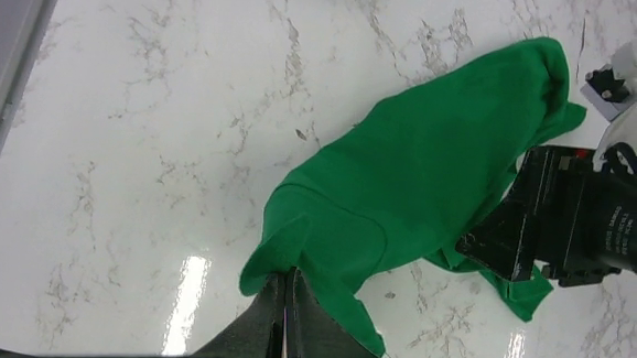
- Question for the scene: gripper goes 5 in ahead in its facing direction — is the green cloth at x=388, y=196 still beyond it?
= Yes
- What lateral offset do the fingertips have to make up to be aligned with the green cloth in inches? Leave out the unit. Use signs: + is right.
= +4
